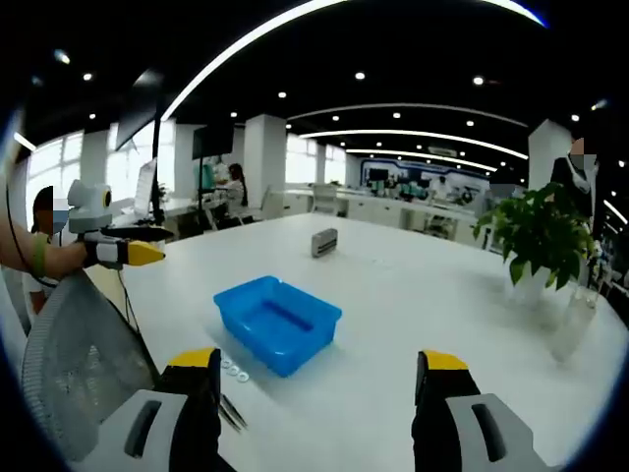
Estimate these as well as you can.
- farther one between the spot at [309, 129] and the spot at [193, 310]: spot at [309, 129]
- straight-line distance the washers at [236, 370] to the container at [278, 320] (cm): 12.0
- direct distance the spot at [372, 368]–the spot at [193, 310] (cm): 32.4
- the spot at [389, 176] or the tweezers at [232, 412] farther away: spot at [389, 176]
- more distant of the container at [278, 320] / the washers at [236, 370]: container
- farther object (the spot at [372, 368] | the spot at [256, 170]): spot at [256, 170]
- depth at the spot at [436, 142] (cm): 442.2
